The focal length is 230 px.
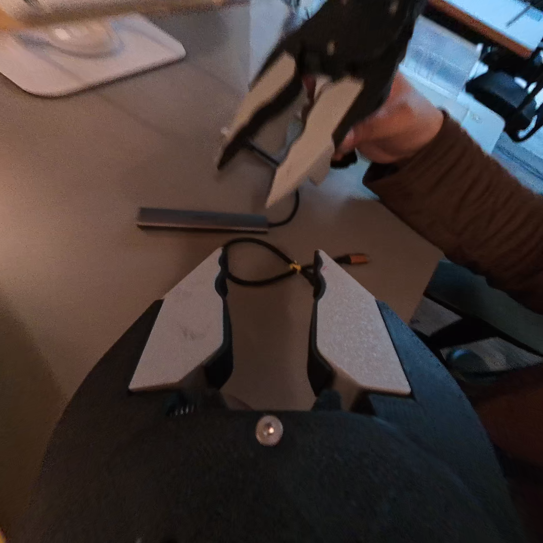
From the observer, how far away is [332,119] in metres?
0.16

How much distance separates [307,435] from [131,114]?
358 mm

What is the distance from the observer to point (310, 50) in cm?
17.1

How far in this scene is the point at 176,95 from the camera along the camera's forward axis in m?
0.30

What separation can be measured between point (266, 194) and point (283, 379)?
19.4 cm

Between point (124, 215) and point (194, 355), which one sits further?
point (124, 215)

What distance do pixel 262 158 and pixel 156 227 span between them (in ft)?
0.52

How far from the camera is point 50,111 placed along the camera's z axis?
0.25 metres

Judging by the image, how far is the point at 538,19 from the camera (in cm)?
135.0

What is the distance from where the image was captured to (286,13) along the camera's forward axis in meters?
0.26

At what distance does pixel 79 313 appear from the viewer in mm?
171

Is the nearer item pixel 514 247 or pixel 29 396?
pixel 29 396

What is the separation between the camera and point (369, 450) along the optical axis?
0.154 feet

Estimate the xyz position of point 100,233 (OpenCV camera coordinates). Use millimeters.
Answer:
(-150, -33, 200)

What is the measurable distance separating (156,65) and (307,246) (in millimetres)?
340

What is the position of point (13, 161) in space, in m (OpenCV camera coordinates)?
(-0.240, -0.102, 0.212)

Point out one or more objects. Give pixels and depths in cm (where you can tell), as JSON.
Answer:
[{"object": "table", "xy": [88, 205], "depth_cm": 20.9}, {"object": "hub", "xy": [202, 219], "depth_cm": 22.6}, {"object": "looped black cable", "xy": [258, 279]}]

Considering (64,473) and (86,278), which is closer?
(64,473)
